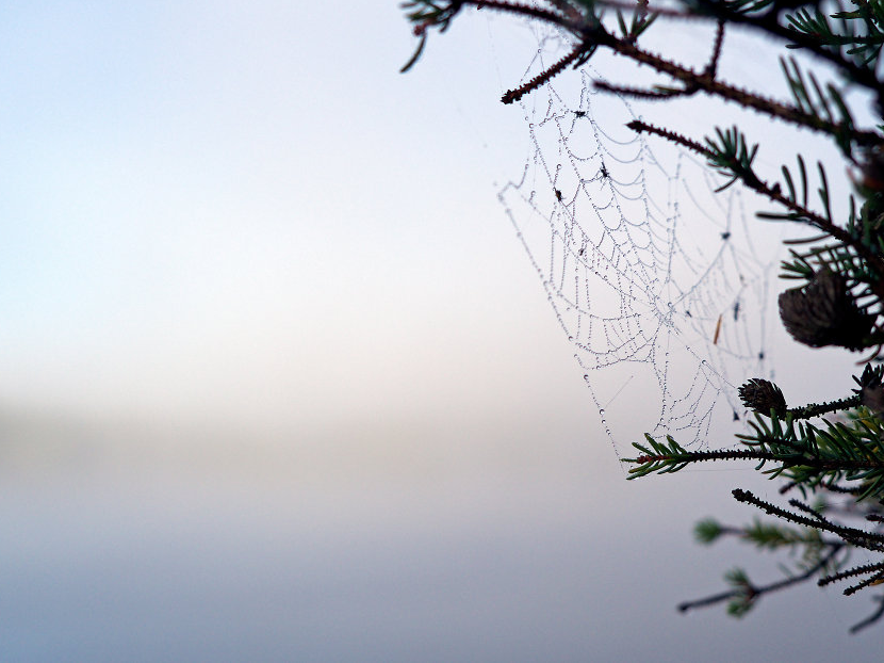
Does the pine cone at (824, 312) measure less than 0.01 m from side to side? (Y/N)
N

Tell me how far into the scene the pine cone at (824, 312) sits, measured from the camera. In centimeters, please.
Approximately 20.7 cm

